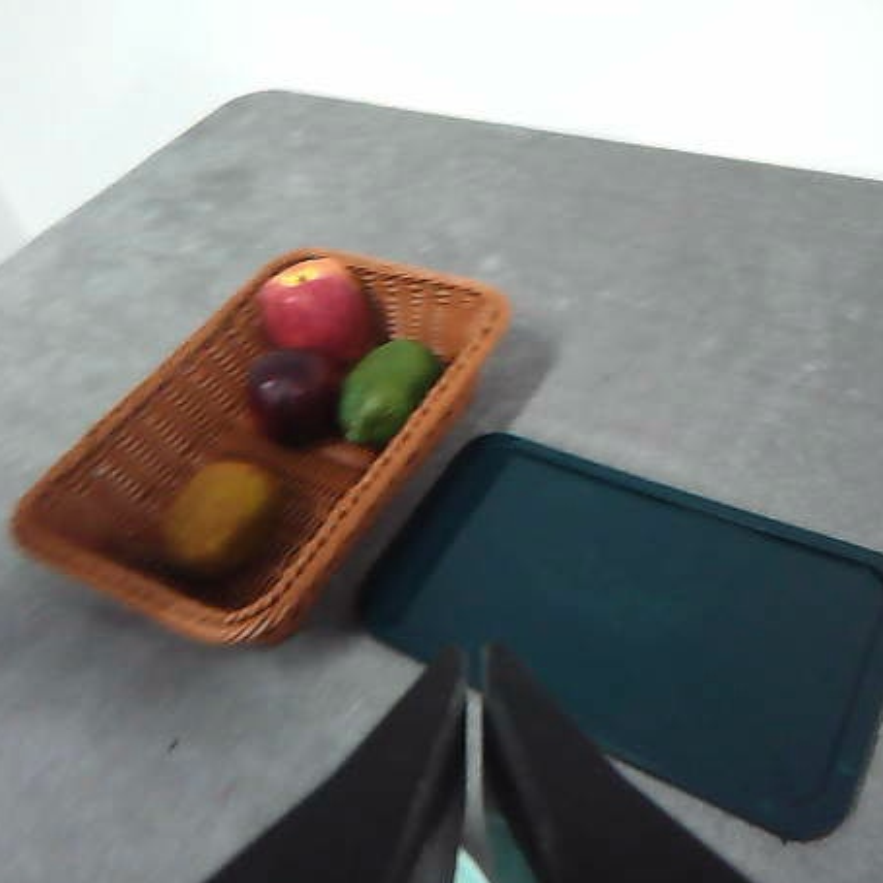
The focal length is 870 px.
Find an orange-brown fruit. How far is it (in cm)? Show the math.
Position in the image: (218, 509)
Opposite edges: (189, 573), (250, 465)
Size in the image = √((250 − 189)² + (573 − 465)²) = 124 px
Real size ≈ 6.9 cm
Depth = focal length × real size / size in the image = 870 × 6.9 / 124 = 48.4 cm
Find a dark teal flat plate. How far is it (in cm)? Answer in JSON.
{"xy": [649, 621], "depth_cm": 45.9}
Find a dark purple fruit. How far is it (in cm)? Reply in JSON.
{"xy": [295, 389], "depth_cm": 53.3}
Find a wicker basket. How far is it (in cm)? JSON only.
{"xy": [127, 526], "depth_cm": 54.1}
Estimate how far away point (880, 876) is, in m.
0.37
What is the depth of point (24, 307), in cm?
74.4
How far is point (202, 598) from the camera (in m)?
0.50
